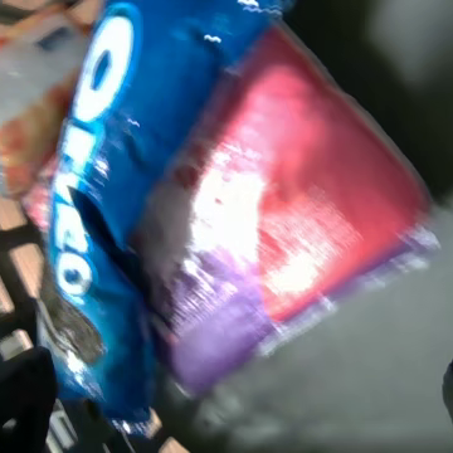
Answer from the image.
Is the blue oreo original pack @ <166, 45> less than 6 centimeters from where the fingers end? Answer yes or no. no
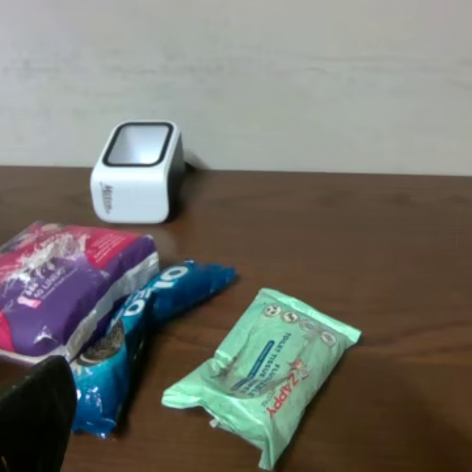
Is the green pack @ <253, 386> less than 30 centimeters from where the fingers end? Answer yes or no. yes
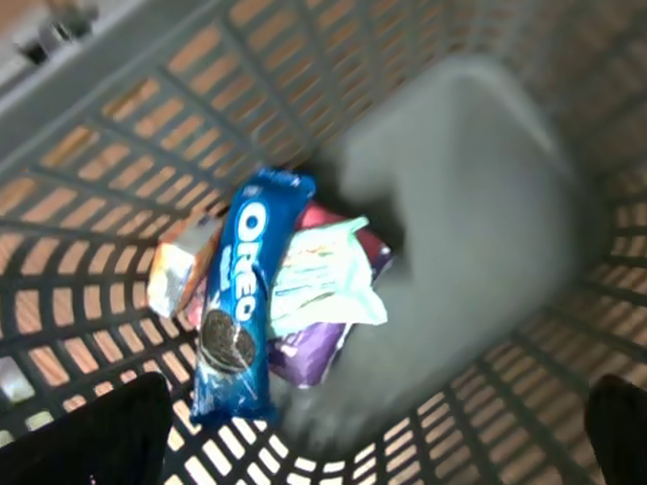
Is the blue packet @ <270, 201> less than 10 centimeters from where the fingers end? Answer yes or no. no
